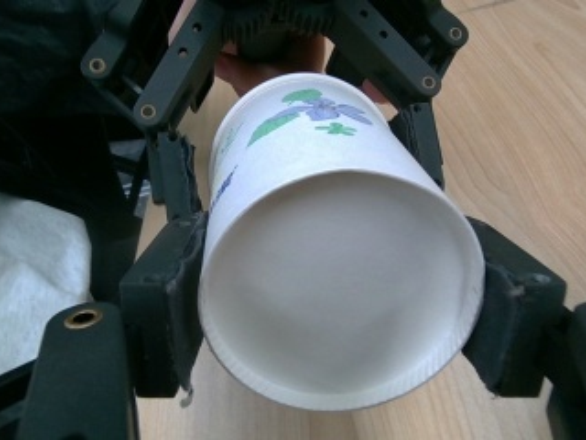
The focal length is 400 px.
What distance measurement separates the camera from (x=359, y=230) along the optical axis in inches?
2.75

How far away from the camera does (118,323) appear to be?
0.065m

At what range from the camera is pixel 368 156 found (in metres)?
0.070

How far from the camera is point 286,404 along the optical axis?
0.078 meters

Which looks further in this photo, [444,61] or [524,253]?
[444,61]

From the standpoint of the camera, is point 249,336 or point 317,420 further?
point 317,420

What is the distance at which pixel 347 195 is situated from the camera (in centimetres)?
6.7

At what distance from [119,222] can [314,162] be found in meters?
0.370

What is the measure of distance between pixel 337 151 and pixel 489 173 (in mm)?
226

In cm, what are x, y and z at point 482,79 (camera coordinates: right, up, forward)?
(15.4, 11.4, 32.3)

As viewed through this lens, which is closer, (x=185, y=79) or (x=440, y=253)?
(x=440, y=253)

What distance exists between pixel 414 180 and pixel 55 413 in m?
0.061

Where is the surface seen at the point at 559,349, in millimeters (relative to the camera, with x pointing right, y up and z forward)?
(45, -22, 67)

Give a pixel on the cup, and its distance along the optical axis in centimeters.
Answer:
(334, 283), 7.3 centimeters

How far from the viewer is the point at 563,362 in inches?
2.61

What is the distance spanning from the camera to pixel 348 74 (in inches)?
6.60

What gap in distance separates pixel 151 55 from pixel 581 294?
0.226m

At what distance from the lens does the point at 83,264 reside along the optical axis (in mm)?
291
